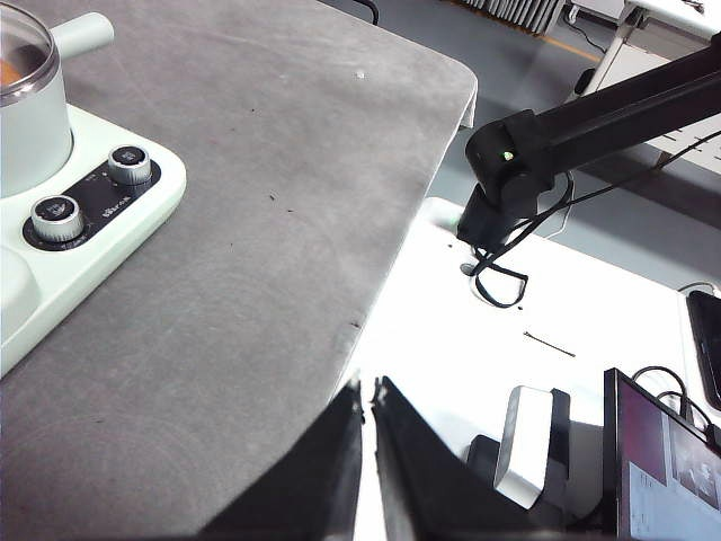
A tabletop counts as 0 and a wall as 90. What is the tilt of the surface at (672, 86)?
32°
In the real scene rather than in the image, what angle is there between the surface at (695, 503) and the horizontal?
19°
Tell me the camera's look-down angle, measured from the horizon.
47°
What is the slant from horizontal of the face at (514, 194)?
88°
